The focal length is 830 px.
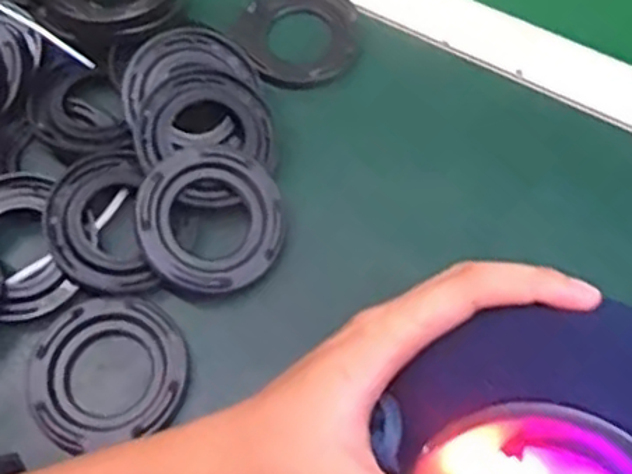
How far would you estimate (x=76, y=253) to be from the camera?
1.369ft

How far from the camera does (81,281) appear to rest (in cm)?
41.7

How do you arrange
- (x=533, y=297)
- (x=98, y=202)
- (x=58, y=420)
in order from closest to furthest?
(x=533, y=297)
(x=58, y=420)
(x=98, y=202)

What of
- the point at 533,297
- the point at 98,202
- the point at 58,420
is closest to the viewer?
the point at 533,297

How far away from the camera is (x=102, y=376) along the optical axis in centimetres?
40.5

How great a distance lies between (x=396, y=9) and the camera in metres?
0.511

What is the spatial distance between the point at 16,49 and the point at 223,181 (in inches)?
5.66

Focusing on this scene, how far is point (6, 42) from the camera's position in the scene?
45.2 centimetres

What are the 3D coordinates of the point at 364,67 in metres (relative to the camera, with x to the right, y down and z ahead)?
(0.028, -0.098, 0.477)

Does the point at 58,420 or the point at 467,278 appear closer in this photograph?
the point at 467,278

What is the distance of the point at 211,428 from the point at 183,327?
125 millimetres

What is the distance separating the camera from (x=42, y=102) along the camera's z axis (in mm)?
463

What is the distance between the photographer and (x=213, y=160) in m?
0.423

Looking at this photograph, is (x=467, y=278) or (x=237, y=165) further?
(x=237, y=165)

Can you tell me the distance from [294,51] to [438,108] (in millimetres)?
93

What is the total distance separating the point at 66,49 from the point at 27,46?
0.024 m

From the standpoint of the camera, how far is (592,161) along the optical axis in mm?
450

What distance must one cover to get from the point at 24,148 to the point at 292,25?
0.567 ft

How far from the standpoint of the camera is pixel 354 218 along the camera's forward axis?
1.498 ft

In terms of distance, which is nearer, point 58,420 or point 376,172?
point 58,420

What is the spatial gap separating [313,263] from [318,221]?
0.080 feet

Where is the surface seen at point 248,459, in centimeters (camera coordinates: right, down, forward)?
(-2.3, 7.4, 28.4)

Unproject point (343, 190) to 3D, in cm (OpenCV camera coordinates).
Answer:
(1.5, -2.6, 46.2)
